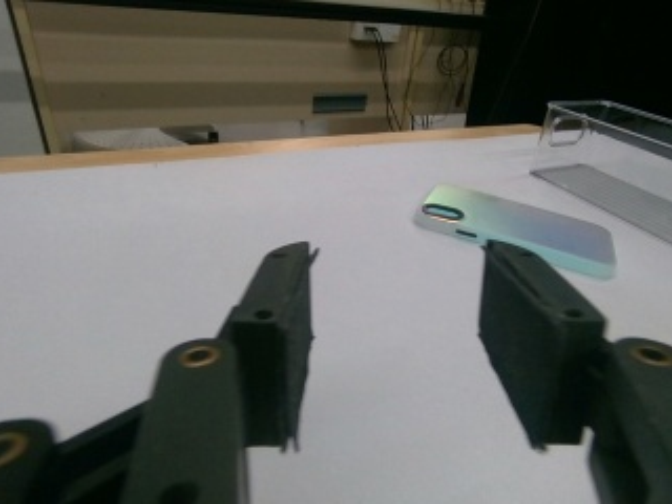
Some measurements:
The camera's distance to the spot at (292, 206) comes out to 362 mm.
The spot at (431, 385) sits 212 mm from the camera.
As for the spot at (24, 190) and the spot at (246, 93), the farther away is the spot at (246, 93).
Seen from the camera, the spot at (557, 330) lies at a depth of 71 mm.
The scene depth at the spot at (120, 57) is 1275 mm.
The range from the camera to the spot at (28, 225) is 304 mm.
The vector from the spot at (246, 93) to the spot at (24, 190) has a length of 1220 mm.
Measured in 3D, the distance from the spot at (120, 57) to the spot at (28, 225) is 1170 mm.
